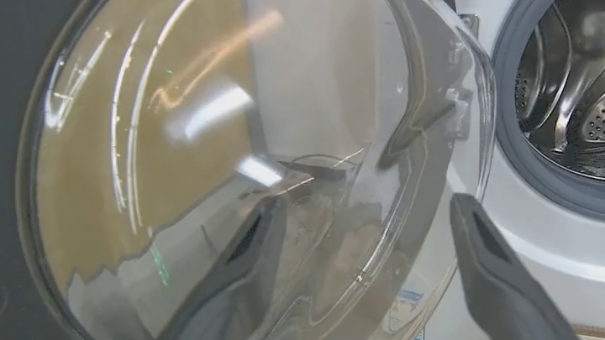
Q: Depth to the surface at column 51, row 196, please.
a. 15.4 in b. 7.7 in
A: b
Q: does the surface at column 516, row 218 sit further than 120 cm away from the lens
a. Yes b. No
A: b
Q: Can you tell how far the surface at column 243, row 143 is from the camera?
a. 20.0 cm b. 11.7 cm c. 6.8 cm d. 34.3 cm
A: a
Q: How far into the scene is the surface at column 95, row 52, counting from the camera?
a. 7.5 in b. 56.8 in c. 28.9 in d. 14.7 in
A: a
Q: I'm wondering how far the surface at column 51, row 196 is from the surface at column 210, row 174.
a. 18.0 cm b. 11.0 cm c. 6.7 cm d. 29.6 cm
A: c
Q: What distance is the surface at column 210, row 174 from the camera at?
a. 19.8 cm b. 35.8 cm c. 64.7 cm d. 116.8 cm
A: a
